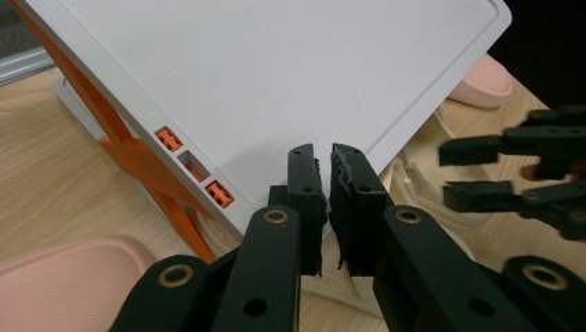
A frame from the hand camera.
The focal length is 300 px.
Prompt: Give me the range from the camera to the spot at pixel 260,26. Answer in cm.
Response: 13.7 cm

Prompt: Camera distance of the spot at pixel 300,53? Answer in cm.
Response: 13.8 cm

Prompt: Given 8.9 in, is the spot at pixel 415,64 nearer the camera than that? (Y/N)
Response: Y

